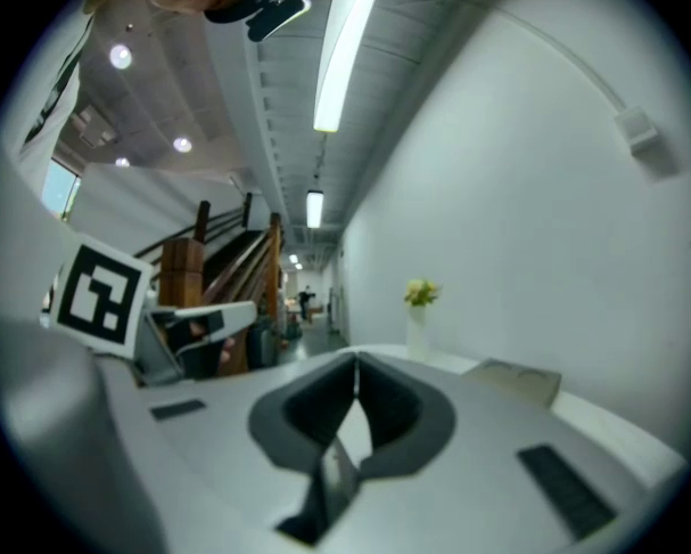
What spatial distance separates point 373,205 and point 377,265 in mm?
645

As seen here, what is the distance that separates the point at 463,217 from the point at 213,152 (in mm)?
4010

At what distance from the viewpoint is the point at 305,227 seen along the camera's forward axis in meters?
3.644

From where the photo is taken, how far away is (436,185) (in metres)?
0.760

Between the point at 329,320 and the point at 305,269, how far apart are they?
1.925 m

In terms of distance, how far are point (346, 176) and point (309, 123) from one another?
969 millimetres

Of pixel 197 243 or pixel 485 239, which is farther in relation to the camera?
pixel 197 243

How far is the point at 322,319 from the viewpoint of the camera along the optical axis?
16.902 feet

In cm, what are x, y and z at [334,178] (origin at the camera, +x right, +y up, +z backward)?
(-17.6, 140.5, -222.3)

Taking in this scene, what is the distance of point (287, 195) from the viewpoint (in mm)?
2633

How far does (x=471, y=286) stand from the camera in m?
0.590

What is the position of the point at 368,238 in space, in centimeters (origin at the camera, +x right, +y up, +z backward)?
(26.4, 44.4, -193.7)

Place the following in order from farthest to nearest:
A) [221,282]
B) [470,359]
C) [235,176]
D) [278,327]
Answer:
1. [235,176]
2. [278,327]
3. [221,282]
4. [470,359]

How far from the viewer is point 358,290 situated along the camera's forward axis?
240.8 centimetres

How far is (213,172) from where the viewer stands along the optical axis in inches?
112.84

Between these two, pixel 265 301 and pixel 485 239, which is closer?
pixel 485 239

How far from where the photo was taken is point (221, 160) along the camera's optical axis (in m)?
2.568
